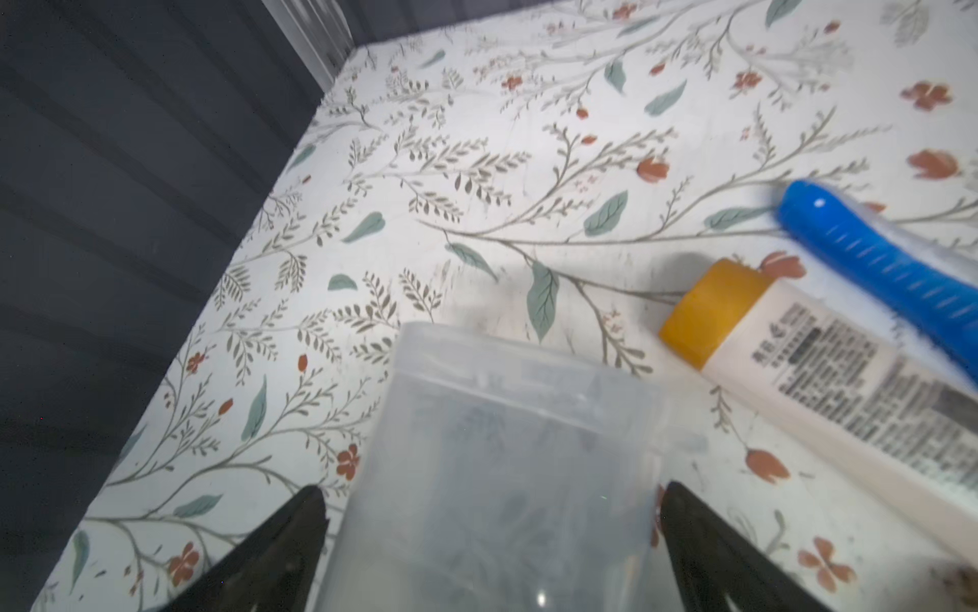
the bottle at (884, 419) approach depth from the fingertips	0.9 centimeters
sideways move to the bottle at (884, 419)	right 11.0 centimeters
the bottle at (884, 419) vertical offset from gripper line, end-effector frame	up 1.9 centimeters
